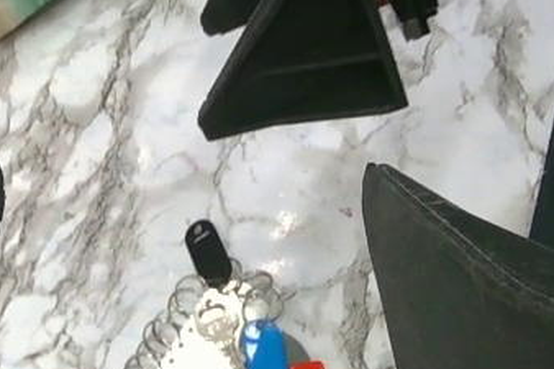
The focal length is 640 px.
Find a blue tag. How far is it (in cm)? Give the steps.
Position in the image: (263, 338)
Edge pixels: (247, 368), (287, 362)
Size in pixels = sqrt((287 - 247)^2 + (368 - 362)^2) = 40 px
Physical size ≈ 2.2 cm
Distance from the camera = focal length * physical size / size in pixels = 640 * 2.2 / 40 = 35.2 cm
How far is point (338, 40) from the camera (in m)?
0.231
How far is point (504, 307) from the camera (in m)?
0.080
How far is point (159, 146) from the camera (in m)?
0.458
